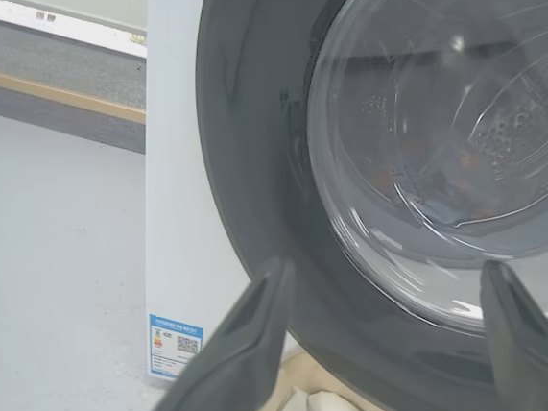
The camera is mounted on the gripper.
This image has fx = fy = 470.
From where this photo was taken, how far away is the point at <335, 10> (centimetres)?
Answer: Approximately 38.3 centimetres
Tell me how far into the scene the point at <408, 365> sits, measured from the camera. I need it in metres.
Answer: Approximately 0.417 metres
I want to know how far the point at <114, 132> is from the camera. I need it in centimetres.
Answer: Approximately 135.5 centimetres
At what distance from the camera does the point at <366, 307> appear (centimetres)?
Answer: Approximately 45.3 centimetres
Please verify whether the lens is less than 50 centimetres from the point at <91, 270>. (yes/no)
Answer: No
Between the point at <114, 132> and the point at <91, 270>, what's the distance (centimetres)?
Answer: Approximately 52.8 centimetres
